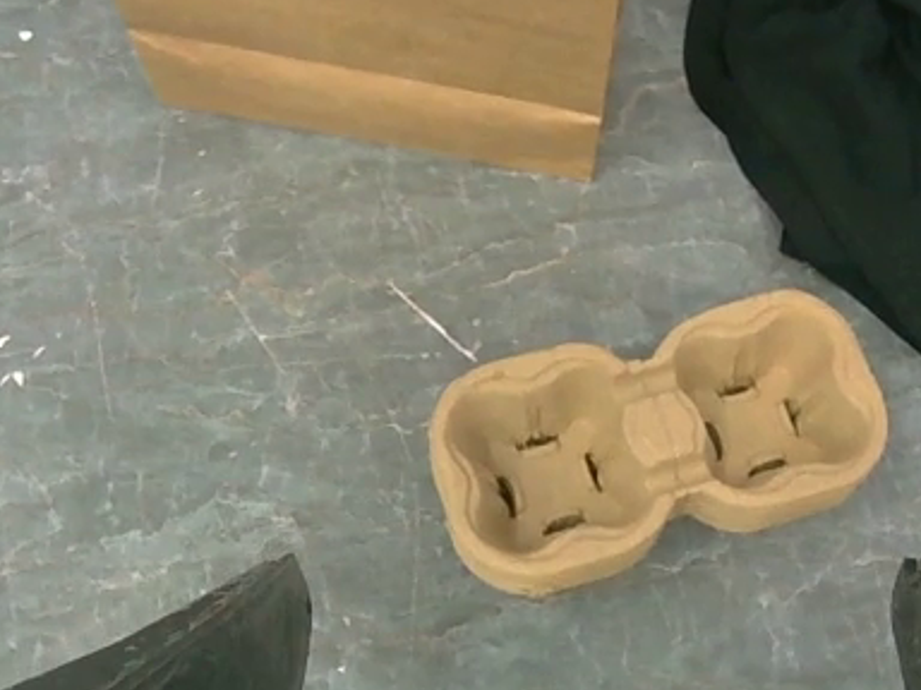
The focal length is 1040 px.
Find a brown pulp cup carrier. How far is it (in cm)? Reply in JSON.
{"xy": [730, 430], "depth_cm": 53.5}
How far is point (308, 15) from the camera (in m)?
0.52
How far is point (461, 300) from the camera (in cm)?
58.8
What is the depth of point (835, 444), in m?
0.52
